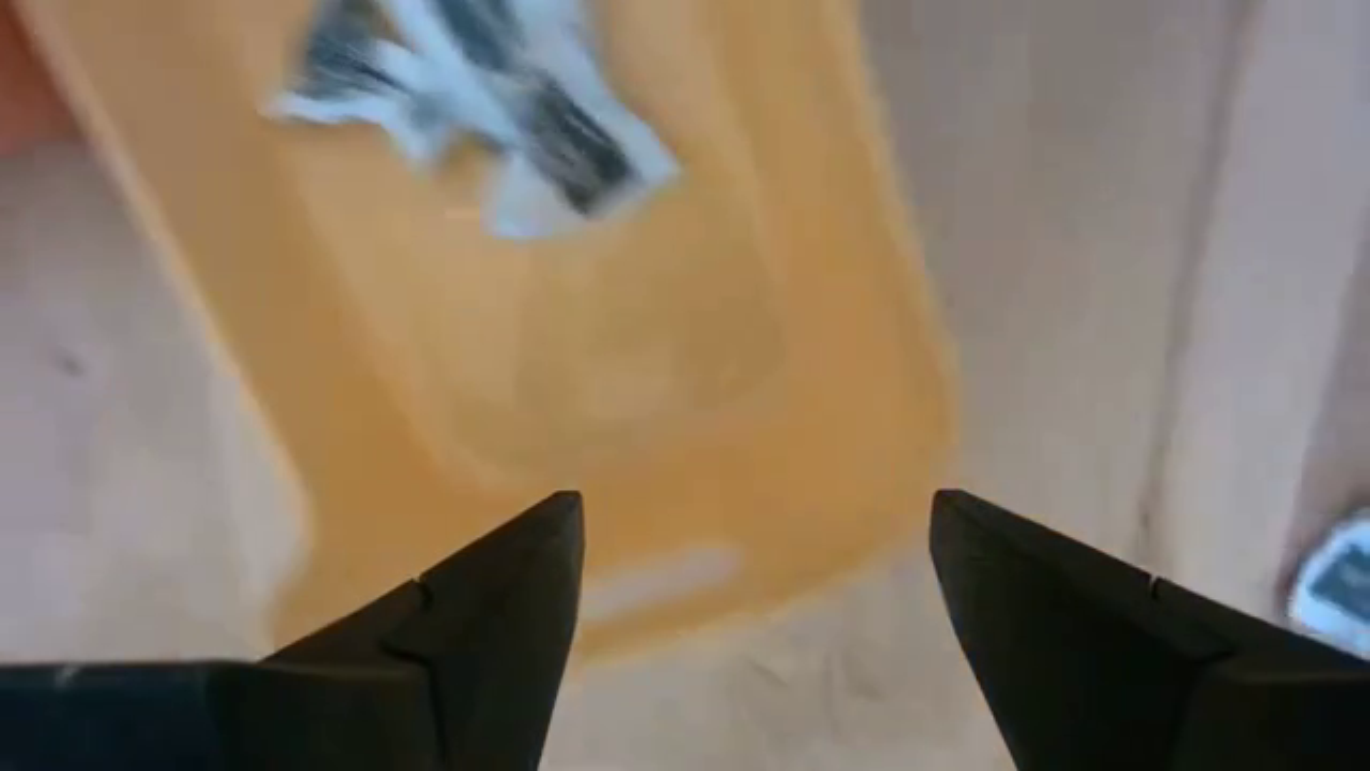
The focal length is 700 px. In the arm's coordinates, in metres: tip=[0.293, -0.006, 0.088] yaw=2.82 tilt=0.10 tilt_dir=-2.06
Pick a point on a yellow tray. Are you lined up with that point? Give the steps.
Yellow tray: at (645, 386)
Spot straight below the gripper: (723, 383)
Error right in the image ≈ -0.022 m
Error up in the image ≈ -0.001 m
Image right, in the arm's axes = (cos(yaw), sin(yaw)) = (cos(2.82), sin(2.82)) = (-0.949, 0.316)
Image up, in the arm's axes = (-sin(yaw), cos(yaw)) = (-0.316, -0.949)
Move = error right × image right + error up × image up = -0.022 × (-0.949, 0.316) + (-0.001) × (-0.316, -0.949) = (0.021, -0.006) m
Target = tip + move = (0.293, -0.006) + (0.021, -0.006) = (0.314, -0.012) m
Distance to move = √(0.021² + (-0.006)²) = 0.022 m
Lined up (within 0.02 m)? 0.022 ≥ 0.02, so no
